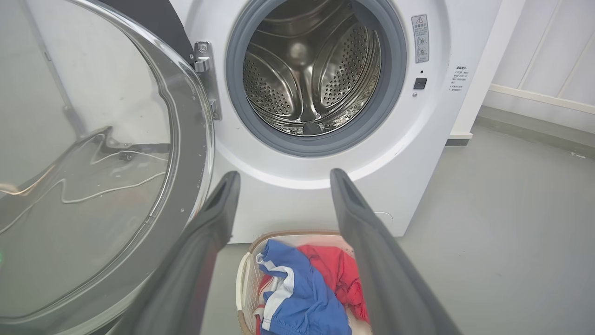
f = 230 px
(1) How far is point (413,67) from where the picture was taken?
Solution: 42.9 cm
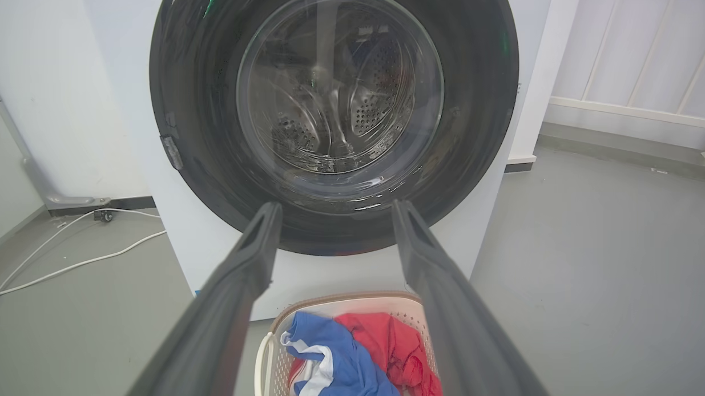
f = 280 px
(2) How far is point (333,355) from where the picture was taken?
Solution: 47.5 cm
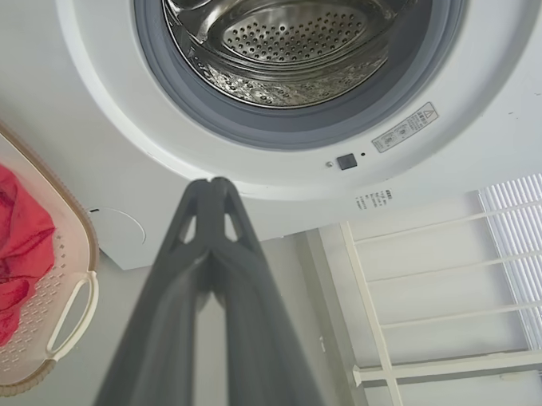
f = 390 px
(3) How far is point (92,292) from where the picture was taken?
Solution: 47.8 cm
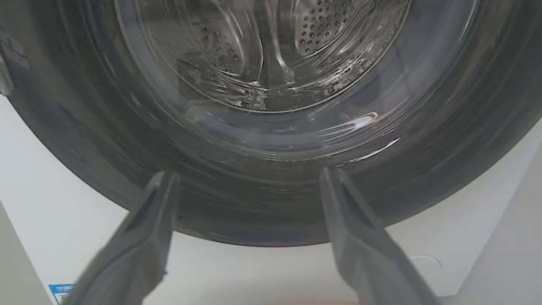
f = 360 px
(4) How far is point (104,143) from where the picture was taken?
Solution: 30.8 cm
